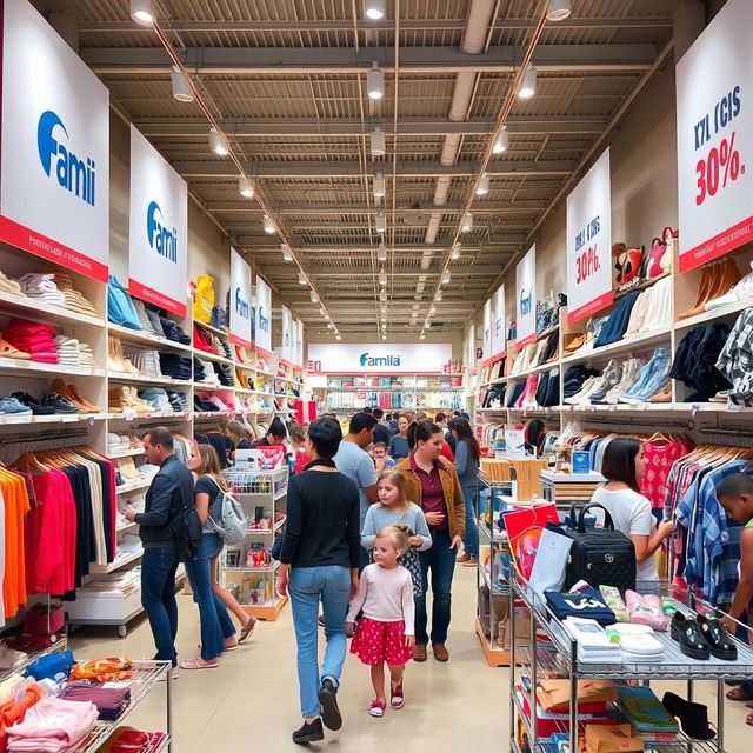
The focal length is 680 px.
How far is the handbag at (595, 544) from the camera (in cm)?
269.5
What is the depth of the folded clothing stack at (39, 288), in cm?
478.1
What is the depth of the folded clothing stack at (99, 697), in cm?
242.4
